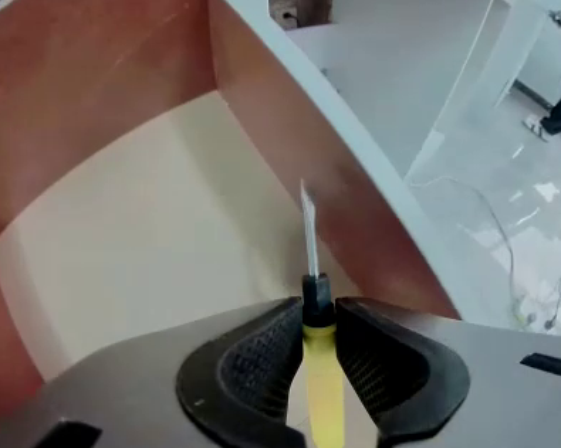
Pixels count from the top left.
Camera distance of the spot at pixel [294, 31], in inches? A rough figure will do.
It's about 19 in away.
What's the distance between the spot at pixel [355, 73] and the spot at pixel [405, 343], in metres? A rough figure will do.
Best guess: 0.78 m.
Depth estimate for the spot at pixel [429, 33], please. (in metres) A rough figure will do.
Looks like 0.31 m.
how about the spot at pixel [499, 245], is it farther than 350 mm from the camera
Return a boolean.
True
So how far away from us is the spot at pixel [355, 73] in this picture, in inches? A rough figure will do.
23 in or so.
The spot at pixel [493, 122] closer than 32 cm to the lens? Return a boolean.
False
